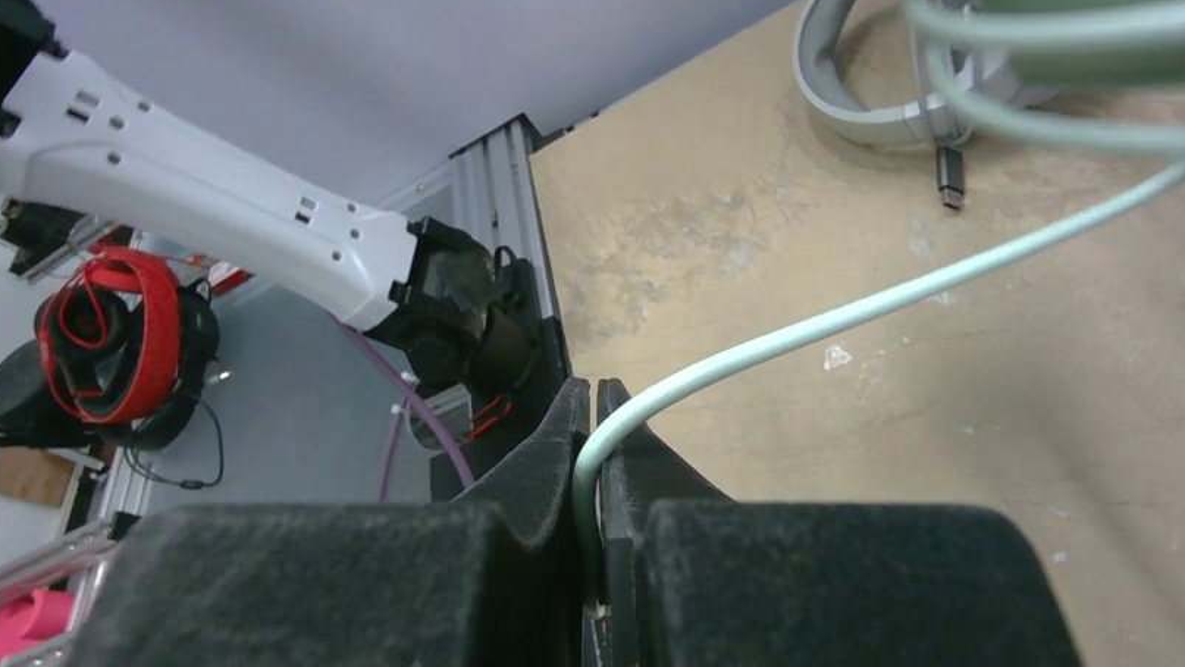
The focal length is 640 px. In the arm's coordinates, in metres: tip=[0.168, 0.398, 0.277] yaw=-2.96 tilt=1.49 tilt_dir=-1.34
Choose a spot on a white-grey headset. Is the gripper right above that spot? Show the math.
White-grey headset: at (897, 124)
Where the gripper would land: (821, 586)
Gap right in the image ~ 0.107 m
Gap up in the image ~ 0.262 m
Image right, in the arm's axes = (cos(yaw), sin(yaw)) = (cos(-2.96), sin(-2.96)) = (-0.984, -0.181)
Image up, in the arm's axes = (-sin(yaw), cos(yaw)) = (0.181, -0.984)
Move = gap right * image right + gap up * image up = 0.107 * (-0.984, -0.181) + 0.262 * (0.181, -0.984) = (-0.058, -0.277) m
Target = tip + move = (0.168, 0.398) + (-0.058, -0.277) = (0.110, 0.121) m
Distance to move = sqrt((-0.058)**2 + (-0.277)**2) = 0.283 m
Lined up (within 0.02 m)? 0.283 >= 0.02, so no
